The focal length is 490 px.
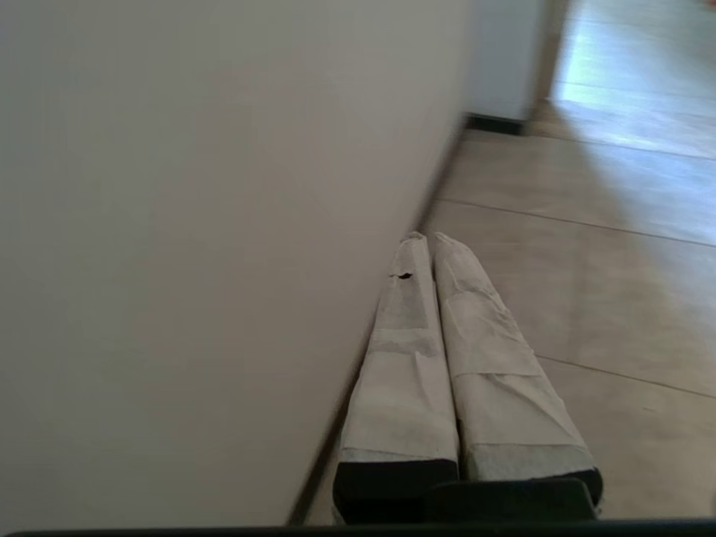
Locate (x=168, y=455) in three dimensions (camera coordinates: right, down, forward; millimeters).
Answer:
(-159, 158, 419)

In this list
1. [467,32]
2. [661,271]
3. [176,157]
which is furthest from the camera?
[467,32]

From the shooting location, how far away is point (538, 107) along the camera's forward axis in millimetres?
1492

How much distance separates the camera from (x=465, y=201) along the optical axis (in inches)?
48.91

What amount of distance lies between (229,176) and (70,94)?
0.504 ft

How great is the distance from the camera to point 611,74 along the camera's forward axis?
168.0 cm

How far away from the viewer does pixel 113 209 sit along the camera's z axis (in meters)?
0.314

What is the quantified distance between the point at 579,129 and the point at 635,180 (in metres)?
0.282

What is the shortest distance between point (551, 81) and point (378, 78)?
1.019m

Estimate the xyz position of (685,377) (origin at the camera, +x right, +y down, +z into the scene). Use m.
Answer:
(0.591, 0.197, 0.835)

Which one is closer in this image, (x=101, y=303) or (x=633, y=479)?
(x=101, y=303)

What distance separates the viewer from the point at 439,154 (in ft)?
3.983

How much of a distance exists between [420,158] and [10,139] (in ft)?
2.832

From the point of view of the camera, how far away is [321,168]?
0.586m

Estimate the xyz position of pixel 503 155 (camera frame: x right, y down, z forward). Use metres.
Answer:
(0.419, -0.324, 1.377)

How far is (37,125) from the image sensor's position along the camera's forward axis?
25.7cm

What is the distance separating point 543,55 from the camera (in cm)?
134.0

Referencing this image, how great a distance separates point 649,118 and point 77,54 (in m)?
1.628

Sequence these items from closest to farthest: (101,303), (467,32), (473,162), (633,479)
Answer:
(101,303) < (633,479) < (467,32) < (473,162)

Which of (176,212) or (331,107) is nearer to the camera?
(176,212)

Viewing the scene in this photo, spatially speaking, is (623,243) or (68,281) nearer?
(68,281)

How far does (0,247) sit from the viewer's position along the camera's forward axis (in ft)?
0.828

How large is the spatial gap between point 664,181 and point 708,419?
69.8cm
